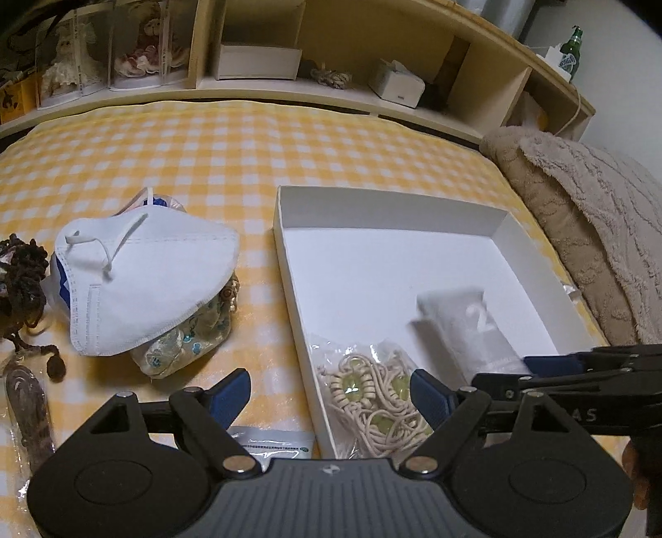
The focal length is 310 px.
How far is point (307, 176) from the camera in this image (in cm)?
35.6

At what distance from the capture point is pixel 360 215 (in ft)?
1.026

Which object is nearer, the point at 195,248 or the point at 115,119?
the point at 195,248

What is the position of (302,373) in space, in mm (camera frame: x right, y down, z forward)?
(-19, 47, 202)

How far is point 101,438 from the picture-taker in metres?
0.058

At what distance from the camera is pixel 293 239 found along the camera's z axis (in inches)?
11.53

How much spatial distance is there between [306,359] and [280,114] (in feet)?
1.397

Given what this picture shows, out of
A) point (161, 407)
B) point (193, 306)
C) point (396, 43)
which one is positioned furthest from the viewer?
point (396, 43)

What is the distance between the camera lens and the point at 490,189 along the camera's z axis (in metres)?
0.493

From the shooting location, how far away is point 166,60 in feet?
1.230

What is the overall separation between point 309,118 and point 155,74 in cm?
32.4

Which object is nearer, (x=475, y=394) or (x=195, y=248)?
(x=475, y=394)

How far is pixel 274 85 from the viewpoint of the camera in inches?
18.87

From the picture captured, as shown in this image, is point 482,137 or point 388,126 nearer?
point 388,126

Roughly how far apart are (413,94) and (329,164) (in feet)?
1.259

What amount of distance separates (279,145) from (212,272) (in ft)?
0.908

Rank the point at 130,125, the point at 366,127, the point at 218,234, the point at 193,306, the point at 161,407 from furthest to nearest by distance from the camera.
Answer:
the point at 366,127 → the point at 130,125 → the point at 218,234 → the point at 193,306 → the point at 161,407

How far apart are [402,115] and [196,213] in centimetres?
49.3

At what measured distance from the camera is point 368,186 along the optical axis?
1.240 feet

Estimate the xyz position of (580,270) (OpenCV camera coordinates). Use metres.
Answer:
(0.450, -0.056, 0.419)

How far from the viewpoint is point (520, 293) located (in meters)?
0.341

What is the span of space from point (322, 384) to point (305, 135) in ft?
1.239

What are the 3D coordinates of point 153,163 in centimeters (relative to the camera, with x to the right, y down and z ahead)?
(-21.3, -16.7, 30.1)
